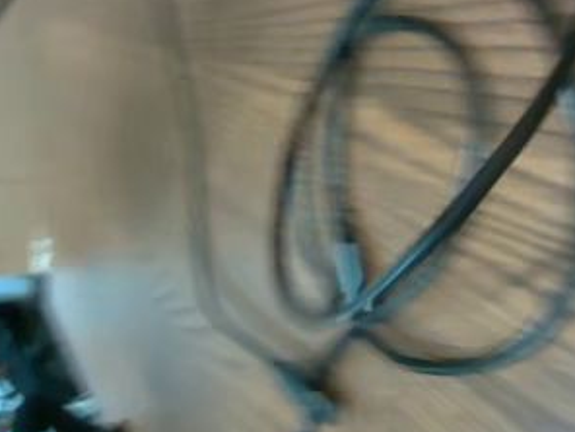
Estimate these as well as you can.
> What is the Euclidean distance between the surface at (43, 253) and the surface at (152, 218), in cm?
49.5 cm
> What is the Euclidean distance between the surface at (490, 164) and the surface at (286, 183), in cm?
12.3 cm
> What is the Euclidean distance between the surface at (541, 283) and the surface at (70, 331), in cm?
69.4 cm
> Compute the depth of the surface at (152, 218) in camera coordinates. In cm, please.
47.1 cm
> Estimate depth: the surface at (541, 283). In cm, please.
18.1 cm
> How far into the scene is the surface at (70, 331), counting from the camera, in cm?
77.2 cm
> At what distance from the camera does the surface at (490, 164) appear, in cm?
19.2 cm
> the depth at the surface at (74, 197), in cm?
68.9 cm
